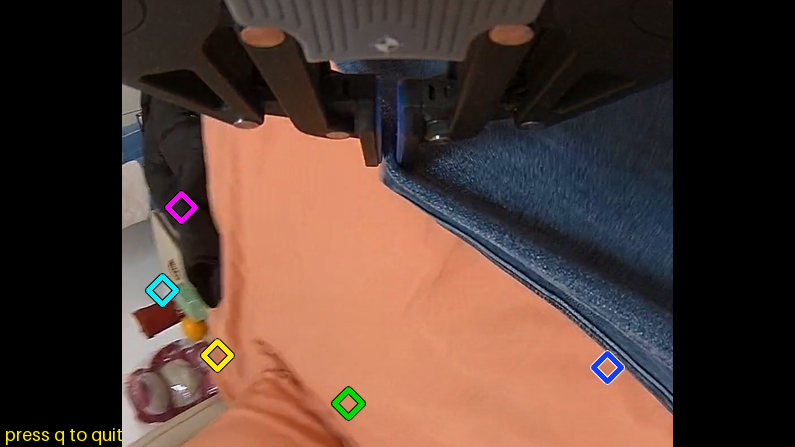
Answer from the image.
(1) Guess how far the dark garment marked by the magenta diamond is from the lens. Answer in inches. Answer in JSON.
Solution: {"result_in": 23.7}
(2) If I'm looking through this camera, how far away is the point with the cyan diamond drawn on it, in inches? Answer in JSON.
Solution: {"result_in": 48.9}
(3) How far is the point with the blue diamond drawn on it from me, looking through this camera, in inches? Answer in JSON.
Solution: {"result_in": 9.1}
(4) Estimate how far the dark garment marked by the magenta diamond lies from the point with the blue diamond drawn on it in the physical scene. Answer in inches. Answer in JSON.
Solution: {"result_in": 24.1}
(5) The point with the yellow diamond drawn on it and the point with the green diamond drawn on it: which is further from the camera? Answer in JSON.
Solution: {"result": "point with the yellow diamond drawn on it"}
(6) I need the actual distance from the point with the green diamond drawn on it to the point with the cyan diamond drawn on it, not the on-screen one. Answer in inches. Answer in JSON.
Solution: {"result_in": 41.4}
